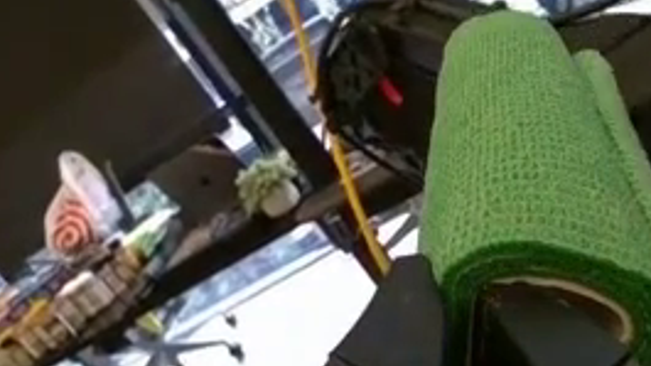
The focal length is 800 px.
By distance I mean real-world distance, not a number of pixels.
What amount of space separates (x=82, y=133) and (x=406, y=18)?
3312 mm

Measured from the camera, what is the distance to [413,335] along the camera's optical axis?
8.1 centimetres

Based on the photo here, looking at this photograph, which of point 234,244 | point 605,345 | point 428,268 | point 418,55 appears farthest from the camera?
point 234,244

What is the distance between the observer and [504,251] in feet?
0.314

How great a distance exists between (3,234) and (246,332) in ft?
4.097

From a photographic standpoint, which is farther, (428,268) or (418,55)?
(418,55)

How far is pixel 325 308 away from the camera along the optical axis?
354.7cm

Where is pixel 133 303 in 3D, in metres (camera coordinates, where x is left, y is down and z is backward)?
(0.538, 0.340, -2.287)

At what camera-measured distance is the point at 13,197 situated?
3780 millimetres

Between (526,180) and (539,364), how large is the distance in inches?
1.52

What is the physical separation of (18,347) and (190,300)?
4.761ft

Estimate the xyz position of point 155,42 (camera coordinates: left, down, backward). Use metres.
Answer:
(0.716, -0.597, -3.413)

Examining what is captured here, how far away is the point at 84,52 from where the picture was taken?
3471 millimetres

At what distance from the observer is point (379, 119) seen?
0.533 meters

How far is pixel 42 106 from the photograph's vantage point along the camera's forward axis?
3588 mm

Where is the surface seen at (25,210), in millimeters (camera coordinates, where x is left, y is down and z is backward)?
(1394, 125, -3791)

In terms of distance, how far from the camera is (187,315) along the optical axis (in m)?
3.816

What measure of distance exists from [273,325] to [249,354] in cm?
17.9

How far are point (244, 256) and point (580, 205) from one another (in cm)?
201.8

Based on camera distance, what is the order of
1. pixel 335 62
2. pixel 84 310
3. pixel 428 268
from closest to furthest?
pixel 428 268 → pixel 335 62 → pixel 84 310

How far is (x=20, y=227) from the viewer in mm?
3831

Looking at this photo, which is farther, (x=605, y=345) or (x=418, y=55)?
(x=418, y=55)
